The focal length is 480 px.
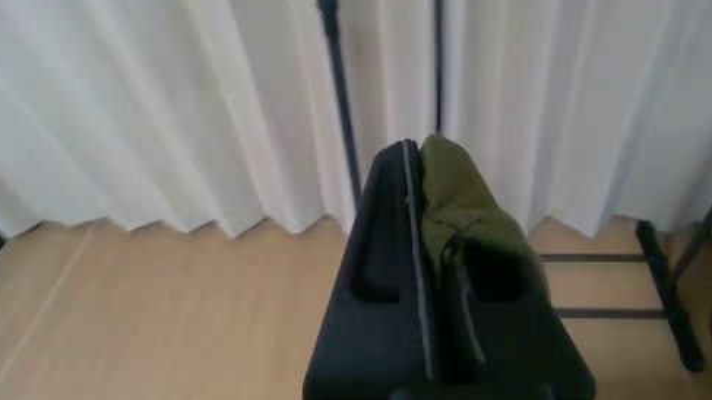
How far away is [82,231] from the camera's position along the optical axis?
1.599 metres

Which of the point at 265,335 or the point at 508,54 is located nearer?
the point at 508,54

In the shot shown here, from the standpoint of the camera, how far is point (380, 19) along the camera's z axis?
0.943 m

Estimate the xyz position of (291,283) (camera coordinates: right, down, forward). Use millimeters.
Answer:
(-178, 234, 1362)

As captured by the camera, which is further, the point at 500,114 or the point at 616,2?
the point at 500,114

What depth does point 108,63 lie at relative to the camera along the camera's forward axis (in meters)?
1.048

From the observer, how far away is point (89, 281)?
1472 mm

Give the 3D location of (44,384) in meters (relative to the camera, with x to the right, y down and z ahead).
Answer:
(-0.802, 0.478, 1.296)

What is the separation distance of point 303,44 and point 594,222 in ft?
2.881

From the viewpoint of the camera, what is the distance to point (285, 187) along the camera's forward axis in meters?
1.268

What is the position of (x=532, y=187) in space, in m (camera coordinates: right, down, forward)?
(0.447, -0.032, 1.177)

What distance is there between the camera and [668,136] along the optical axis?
105.9cm

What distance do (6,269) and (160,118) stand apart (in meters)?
0.859

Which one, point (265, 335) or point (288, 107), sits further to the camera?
point (265, 335)

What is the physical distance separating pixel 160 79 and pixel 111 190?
1.774ft

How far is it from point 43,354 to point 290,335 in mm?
680

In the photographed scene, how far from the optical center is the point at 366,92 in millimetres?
1065

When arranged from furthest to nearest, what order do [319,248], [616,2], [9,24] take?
1. [319,248]
2. [9,24]
3. [616,2]

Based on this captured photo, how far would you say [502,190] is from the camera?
123.6 centimetres

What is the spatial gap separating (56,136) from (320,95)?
736 millimetres

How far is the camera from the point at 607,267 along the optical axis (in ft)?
4.098

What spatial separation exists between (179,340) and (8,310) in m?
0.563

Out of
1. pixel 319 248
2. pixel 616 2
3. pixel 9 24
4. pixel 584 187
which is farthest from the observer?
pixel 319 248
